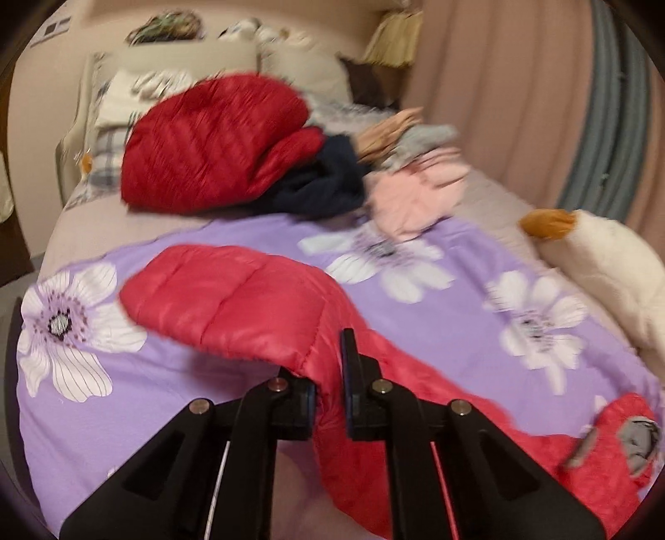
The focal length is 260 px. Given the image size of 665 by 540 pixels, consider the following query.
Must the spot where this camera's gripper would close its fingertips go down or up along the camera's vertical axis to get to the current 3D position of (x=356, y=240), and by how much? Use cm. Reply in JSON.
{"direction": "up", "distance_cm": 8.4}

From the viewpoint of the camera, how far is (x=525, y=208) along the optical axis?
73.7 centimetres

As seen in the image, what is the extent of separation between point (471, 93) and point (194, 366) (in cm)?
141.5

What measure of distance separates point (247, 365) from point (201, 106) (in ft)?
1.277

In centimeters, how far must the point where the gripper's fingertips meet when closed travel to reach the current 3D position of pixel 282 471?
11.4

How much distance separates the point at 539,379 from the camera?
0.740 feet

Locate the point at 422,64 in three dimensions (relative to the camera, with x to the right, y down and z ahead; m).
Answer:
(0.478, -1.118, 0.970)

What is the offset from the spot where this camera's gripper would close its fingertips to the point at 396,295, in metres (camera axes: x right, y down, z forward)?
(0.083, -0.004, 0.197)

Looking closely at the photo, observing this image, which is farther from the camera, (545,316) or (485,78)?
(485,78)

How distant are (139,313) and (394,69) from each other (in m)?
1.610

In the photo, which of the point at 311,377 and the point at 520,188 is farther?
the point at 520,188

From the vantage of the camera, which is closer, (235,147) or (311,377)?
(311,377)

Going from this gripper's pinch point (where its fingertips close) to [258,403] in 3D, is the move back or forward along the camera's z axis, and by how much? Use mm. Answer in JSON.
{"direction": "back", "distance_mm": 63}

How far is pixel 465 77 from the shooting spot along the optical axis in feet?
2.800

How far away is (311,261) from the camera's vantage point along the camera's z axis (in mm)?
352

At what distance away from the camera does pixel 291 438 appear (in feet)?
0.208

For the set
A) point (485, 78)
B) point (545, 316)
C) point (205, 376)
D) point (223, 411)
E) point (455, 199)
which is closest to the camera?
point (223, 411)

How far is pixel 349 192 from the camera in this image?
1.255ft

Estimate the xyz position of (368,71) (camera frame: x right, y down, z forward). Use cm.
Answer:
(17.7, -102.9, 100.7)

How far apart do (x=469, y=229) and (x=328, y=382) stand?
461 mm

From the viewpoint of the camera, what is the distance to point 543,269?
366mm

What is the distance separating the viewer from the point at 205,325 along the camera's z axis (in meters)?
0.088

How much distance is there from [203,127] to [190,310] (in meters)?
0.360

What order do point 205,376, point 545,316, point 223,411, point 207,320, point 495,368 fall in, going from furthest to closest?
point 545,316, point 495,368, point 205,376, point 207,320, point 223,411

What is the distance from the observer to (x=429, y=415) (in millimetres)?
65

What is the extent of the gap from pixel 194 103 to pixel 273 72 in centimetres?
69.0

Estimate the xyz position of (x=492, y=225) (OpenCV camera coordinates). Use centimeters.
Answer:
(34.6, -10.1, 47.2)
